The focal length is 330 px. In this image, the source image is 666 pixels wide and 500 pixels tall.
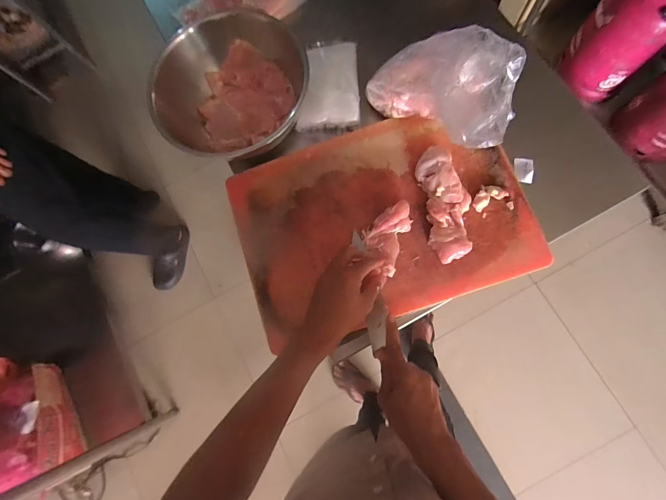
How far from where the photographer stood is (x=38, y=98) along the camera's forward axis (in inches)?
66.90

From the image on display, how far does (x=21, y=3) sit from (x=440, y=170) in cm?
211.7

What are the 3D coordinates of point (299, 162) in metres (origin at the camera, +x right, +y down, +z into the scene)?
(-0.059, -0.156, 0.581)

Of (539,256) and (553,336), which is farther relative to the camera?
(553,336)

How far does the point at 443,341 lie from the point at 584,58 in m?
1.254

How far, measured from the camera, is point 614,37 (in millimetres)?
1161

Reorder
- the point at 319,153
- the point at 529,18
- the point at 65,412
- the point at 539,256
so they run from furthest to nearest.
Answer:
1. the point at 529,18
2. the point at 65,412
3. the point at 319,153
4. the point at 539,256

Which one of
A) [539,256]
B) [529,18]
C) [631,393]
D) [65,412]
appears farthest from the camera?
[529,18]

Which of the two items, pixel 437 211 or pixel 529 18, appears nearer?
pixel 437 211

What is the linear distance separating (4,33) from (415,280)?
218.6 cm

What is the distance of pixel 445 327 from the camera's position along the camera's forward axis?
1.389 m

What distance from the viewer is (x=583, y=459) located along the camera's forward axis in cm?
121.6

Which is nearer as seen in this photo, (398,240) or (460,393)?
(398,240)

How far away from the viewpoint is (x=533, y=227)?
20.42 inches

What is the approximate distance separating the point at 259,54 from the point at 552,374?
1466 mm

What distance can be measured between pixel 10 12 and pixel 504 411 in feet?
9.236

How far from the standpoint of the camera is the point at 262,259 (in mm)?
559

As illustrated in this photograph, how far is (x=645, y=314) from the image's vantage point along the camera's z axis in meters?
1.245

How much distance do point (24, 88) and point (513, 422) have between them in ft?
9.013

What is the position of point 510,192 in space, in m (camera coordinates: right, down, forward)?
(0.290, -0.094, 0.535)

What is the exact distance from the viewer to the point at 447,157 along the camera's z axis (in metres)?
0.518

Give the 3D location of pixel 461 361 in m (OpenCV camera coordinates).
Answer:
(0.547, 0.475, 1.390)

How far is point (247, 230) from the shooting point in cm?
56.8
